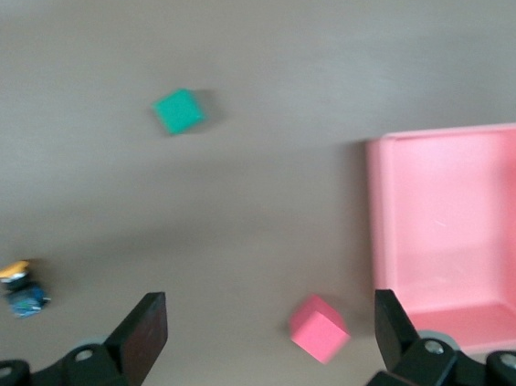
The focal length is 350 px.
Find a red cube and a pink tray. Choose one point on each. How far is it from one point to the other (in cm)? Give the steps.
Red cube: pixel (321, 329), depth ≈ 52.4 cm
Pink tray: pixel (467, 144), depth ≈ 56.4 cm
Difference across the image ≈ 36.6 cm
Depth difference = 56.4 - 52.4 = 4.0 cm
Straight-line distance = √(difference across the image² + depth difference²) = √(36.6² + 4.0²) = 36.8 cm
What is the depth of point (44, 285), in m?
0.548
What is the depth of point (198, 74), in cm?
52.6
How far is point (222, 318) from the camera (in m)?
0.576
